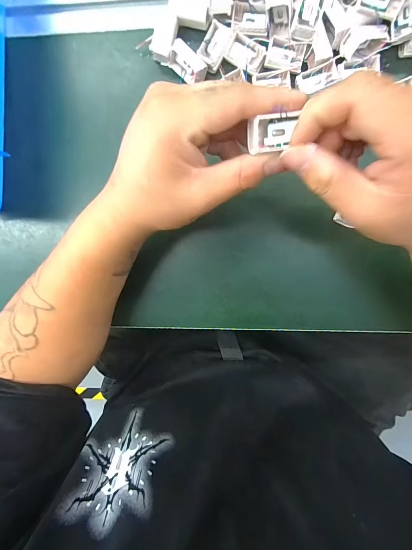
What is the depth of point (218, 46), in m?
0.25
